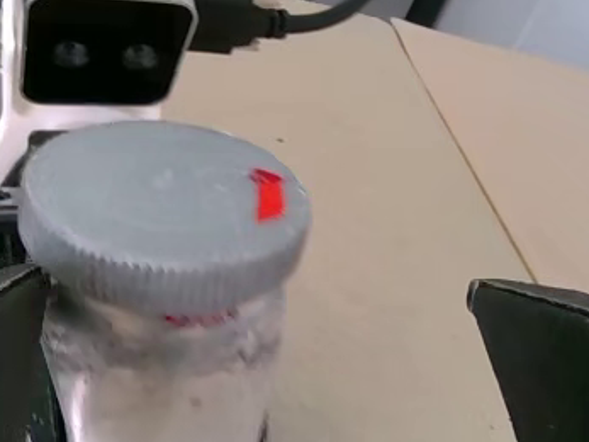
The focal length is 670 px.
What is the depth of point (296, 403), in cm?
30.9
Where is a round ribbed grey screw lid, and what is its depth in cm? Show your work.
Pixel: (155, 216)
Opposite edges: (21, 204), (307, 231)
Apparent size = sqrt((307 - 21)^2 + (231 - 204)^2) = 287 px
True size: about 4.6 cm
Distance from the camera = focal length * true size / apparent size = 670 * 4.6 / 287 = 10.7 cm
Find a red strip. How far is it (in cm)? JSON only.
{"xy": [272, 184], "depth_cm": 11.7}
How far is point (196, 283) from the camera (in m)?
0.10
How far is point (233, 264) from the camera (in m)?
0.10
